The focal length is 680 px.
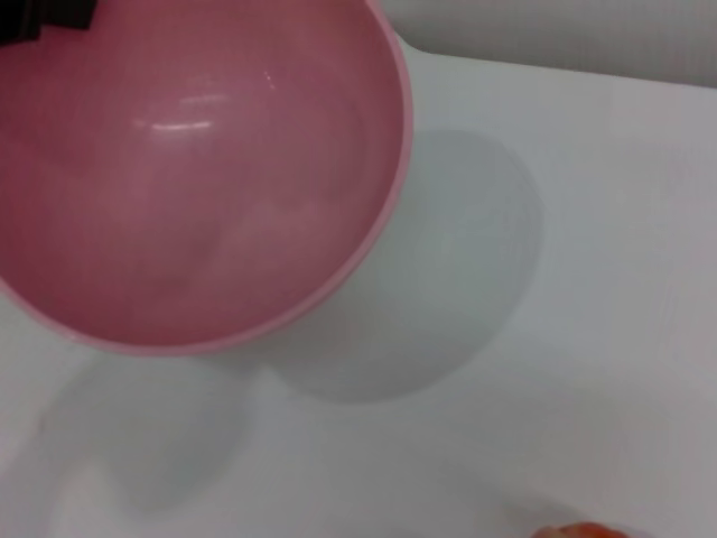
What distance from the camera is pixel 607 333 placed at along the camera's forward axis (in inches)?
9.70

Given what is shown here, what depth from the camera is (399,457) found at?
0.240m

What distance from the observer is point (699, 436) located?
22.0 centimetres

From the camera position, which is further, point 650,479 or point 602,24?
point 602,24

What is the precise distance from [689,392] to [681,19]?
199mm

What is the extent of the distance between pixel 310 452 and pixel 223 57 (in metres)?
0.148

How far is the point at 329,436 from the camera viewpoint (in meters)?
0.252

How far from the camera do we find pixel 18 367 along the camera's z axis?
317 millimetres

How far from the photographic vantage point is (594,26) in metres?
0.360

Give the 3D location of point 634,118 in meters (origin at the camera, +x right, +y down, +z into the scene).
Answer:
(0.118, -0.067, 0.301)

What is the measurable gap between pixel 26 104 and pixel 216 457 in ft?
0.464

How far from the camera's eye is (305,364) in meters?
0.273

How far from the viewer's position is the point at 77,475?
0.894 ft

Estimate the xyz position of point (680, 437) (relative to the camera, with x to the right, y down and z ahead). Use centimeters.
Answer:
(10.1, 5.4, 22.1)

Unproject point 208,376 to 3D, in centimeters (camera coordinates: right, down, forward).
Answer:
(-6.5, 4.4, 28.3)

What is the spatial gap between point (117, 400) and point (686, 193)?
0.815ft

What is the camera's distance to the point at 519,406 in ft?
0.785

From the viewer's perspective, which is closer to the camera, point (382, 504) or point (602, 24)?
point (382, 504)

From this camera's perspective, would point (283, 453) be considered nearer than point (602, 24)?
Yes

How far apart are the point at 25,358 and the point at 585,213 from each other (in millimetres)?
260

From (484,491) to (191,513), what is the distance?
10.7 cm
